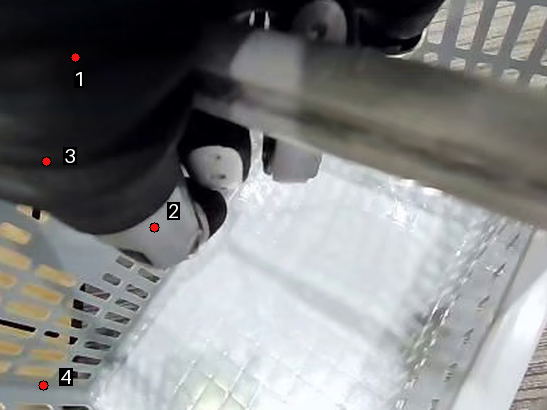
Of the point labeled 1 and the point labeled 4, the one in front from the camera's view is the point labeled 1.
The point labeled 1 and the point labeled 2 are 0.043 metres apart.
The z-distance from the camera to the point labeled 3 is 0.057 metres.
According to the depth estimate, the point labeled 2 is 0.083 metres from the camera.
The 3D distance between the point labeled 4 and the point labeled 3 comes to 0.291 metres.
